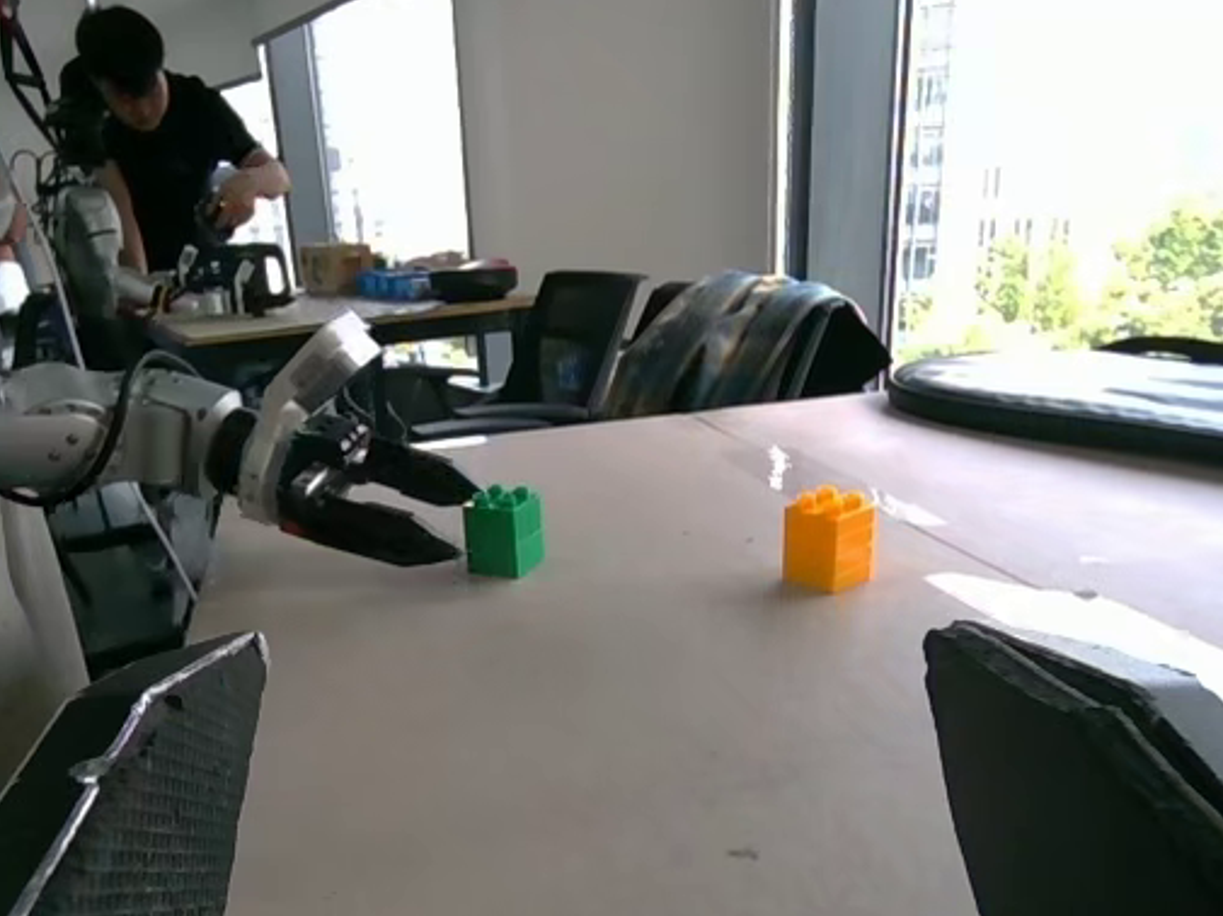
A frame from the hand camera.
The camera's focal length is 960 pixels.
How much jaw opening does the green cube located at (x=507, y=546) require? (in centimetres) Roughly 3.8cm
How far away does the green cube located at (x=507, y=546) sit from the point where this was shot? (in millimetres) Roughly 478mm
